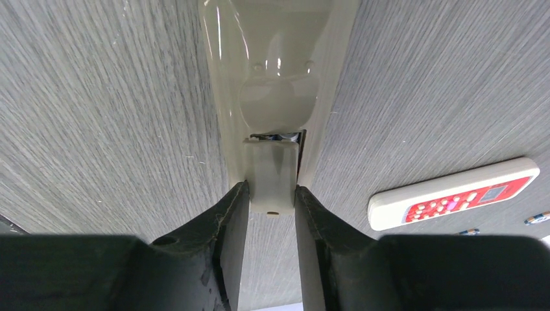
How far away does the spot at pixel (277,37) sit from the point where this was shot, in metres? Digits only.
0.087
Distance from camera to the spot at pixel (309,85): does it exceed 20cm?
no
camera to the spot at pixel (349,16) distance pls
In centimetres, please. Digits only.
9.2
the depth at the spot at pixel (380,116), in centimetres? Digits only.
15.5
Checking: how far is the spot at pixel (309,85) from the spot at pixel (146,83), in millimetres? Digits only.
66
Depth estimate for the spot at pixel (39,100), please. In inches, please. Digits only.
4.4
